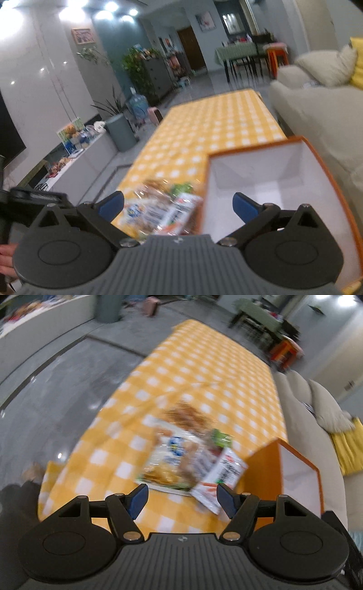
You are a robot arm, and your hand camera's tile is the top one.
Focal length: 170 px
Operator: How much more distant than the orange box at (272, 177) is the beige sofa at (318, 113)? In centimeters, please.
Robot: 18 cm.
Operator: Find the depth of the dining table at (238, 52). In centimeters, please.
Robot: 261 cm.
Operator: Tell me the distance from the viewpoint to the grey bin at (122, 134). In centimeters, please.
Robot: 180 cm.
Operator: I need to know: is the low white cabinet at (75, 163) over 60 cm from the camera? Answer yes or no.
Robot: Yes.
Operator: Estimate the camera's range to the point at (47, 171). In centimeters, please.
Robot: 136 cm.
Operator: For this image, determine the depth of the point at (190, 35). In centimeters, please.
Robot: 456 cm.
